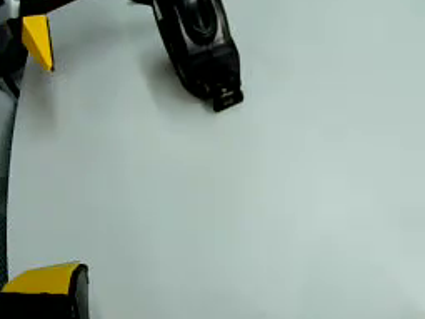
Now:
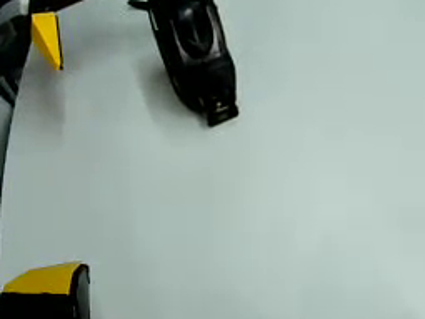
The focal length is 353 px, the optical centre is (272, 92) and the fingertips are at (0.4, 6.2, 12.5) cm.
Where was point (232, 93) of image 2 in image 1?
[237, 79]
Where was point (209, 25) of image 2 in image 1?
[213, 13]
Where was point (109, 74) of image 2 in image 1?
[109, 68]
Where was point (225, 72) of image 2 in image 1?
[230, 59]
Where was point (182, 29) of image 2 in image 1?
[187, 15]
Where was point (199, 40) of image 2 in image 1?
[203, 27]
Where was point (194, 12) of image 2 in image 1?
[198, 0]
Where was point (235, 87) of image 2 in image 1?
[240, 73]
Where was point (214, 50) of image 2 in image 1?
[218, 38]
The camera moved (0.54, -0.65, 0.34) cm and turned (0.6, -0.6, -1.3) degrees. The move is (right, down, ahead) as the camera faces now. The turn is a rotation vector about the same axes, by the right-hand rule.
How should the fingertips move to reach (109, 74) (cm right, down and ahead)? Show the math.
Same point in image 1: (109, 68)
Lens distortion: too large to triangulate
Estimated depth ≈ 31.2 cm
Right of the camera ≈ -15.7 cm
Down from the camera ≈ -1.7 cm
From the fingertips = (right, down, depth) - fingertips = (-15.7, -1.7, 31.2) - (0.4, 6.2, 12.5) = (-16.1, -7.9, 18.7) cm
Between the fingers? no
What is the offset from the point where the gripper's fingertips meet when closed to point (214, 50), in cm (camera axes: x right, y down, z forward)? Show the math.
Same point in image 1: (218, 38)
Lens distortion: small
With the camera's turn undone = (218, 38) rotated by (-0.6, 0.6, 1.3) degrees = (223, 41)
Disparity in x = 223 - 214 = 9 px, too small to triangulate
Estimated depth ≈ 24.3 cm
Right of the camera = (x - centre x) * depth / focal length = (214 - 272) * 24.3 / 353 = -4.0 cm
Down from the camera = (y - centre y) * depth / focal length = (50 - 92) * 24.3 / 353 = -2.9 cm
From the fingertips = (right, down, depth) - fingertips = (-4.0, -2.9, 24.3) - (0.4, 6.2, 12.5) = (-4.4, -9.1, 11.8) cm
Between the fingers? no
